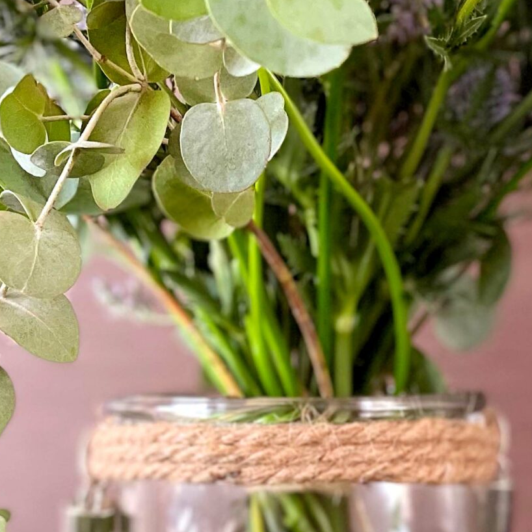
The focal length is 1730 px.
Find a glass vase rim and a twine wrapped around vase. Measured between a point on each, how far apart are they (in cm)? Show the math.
Glass vase rim: at (294, 408), depth ≈ 45.2 cm
Twine wrapped around vase: at (297, 471), depth ≈ 44.5 cm
Difference in the image plane ≈ 1.6 cm
Depth difference = 45.2 − 44.5 = 0.7 cm
Total distance = √(difference in the image plane² + depth difference²) = √(1.6² + 0.7²) = 1.7 cm
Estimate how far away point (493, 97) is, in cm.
48.9
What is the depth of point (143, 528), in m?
0.49
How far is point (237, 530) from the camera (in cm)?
47.0
